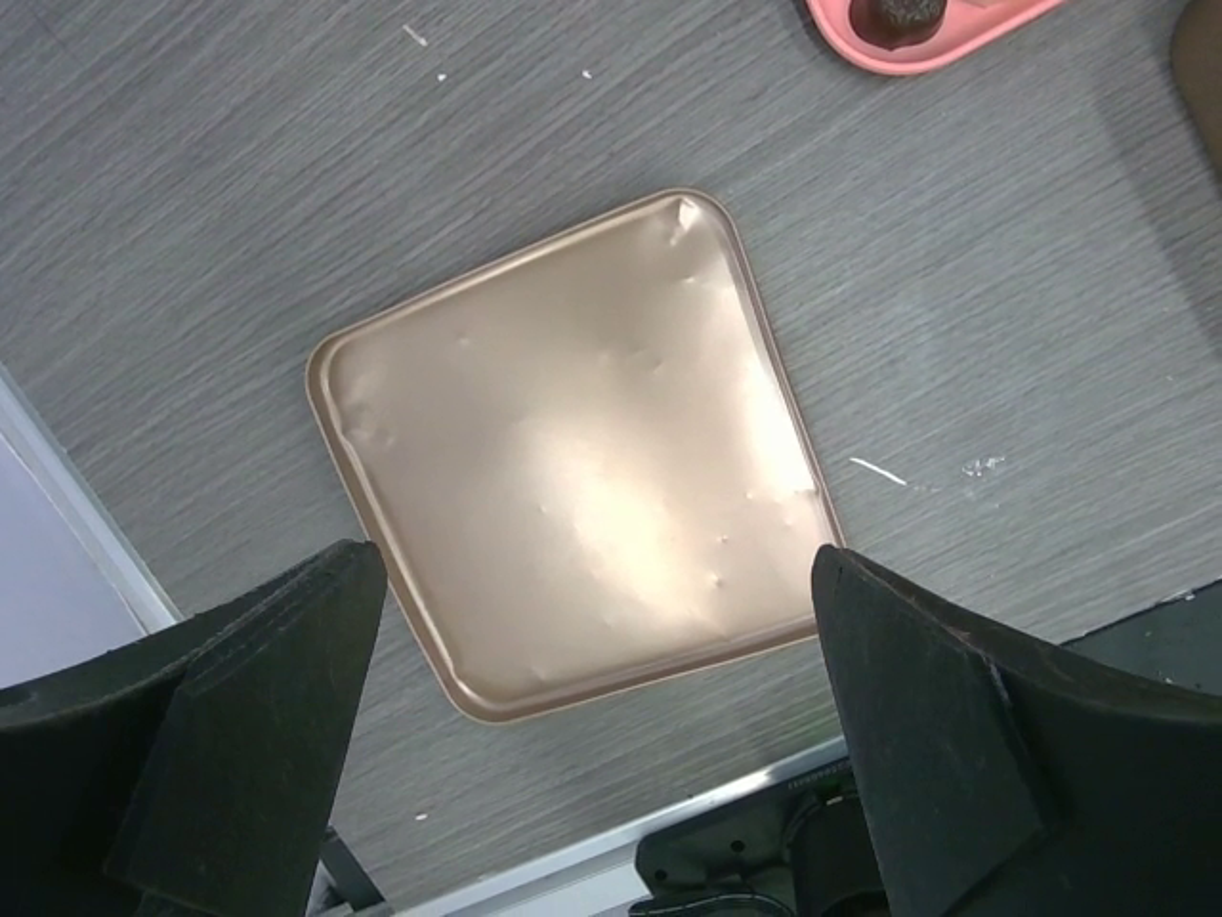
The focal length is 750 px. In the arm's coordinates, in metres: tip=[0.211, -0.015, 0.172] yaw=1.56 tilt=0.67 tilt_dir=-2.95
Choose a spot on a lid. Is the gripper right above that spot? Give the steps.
Lid: pixel (573, 459)
Going straight down, the gripper lands at: (662, 423)
Gap right in the picture ≈ -0.036 m
Gap up in the picture ≈ -0.016 m
Picture right, in the arm's axes = (cos(yaw), sin(yaw)) = (cos(1.56), sin(1.56)) = (0.011, 1.000)
Picture up, in the arm's axes = (-sin(yaw), cos(yaw)) = (-1.000, 0.011)
Move = gap right × picture right + gap up × picture up = -0.036 × (0.011, 1.000) + (-0.016) × (-1.000, 0.011) = (0.016, -0.036) m
Goal = tip + move = (0.211, -0.015) + (0.016, -0.036) = (0.227, -0.051) m
Length of the move = √(0.016² + (-0.036)²) = 0.039 m
Lined up (within 0.02 m)? 0.039 ≥ 0.02, so no
